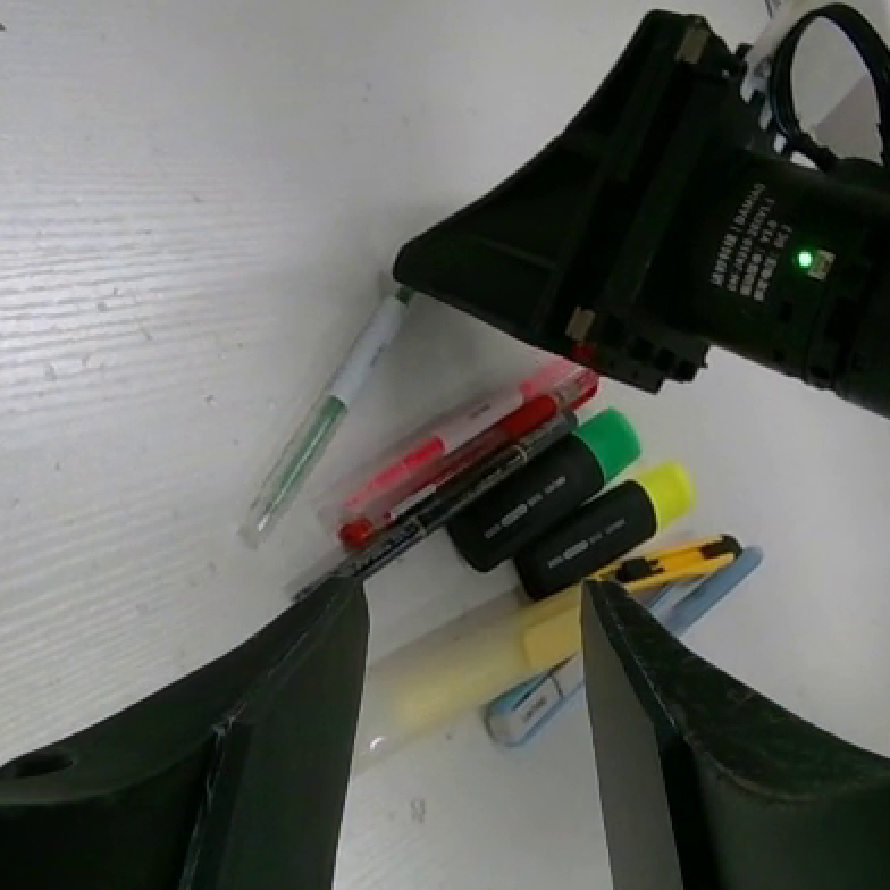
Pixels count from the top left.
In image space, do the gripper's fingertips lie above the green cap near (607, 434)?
No
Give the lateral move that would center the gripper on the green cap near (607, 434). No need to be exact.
Right: 2 inches
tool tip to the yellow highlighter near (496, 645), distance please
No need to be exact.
About 7 inches
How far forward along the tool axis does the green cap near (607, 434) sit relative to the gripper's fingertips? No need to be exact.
About 7 inches
